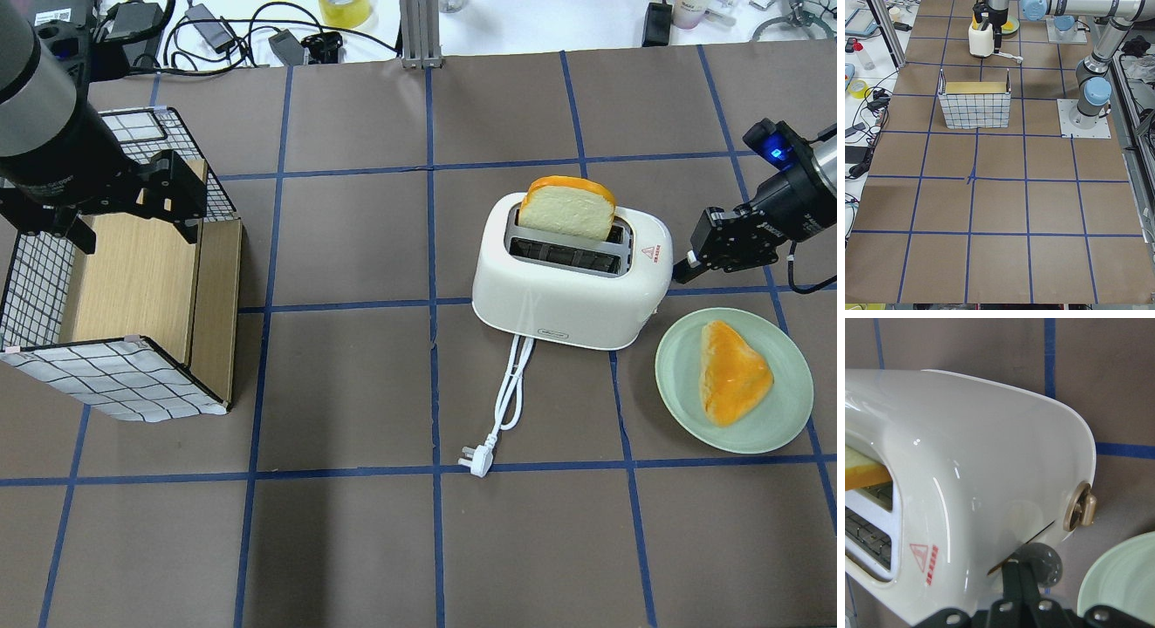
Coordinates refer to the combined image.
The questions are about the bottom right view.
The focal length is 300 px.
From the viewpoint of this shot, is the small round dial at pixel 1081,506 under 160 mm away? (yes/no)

no

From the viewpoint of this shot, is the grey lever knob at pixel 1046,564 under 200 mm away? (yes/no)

yes

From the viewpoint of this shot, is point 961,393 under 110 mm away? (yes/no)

no

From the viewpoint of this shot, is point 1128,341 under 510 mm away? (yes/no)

yes

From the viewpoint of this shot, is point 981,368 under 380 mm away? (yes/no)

yes

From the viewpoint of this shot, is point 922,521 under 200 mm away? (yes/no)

yes

